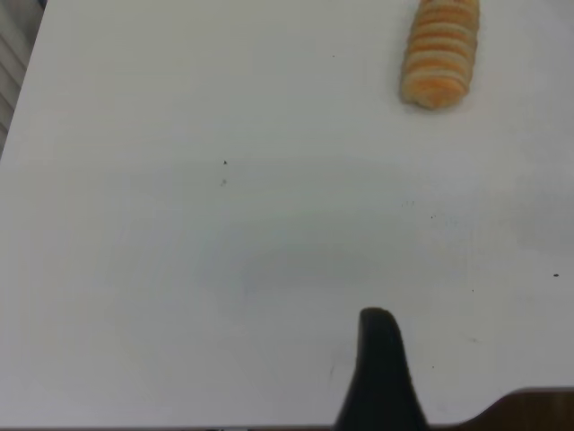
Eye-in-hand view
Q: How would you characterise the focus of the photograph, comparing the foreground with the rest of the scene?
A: The dark shapes in the foreground at the bottom edge are blurred, while the rest of the scene is fairly clear.
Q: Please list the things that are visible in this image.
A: A ridged, golden-brown bread-like item, a pale surface with small dark marks, and dark shapes at the bottom edge are visible.
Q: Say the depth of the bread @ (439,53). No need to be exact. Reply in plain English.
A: The depth is 510 mm.
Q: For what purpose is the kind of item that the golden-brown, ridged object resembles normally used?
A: Eating, as food
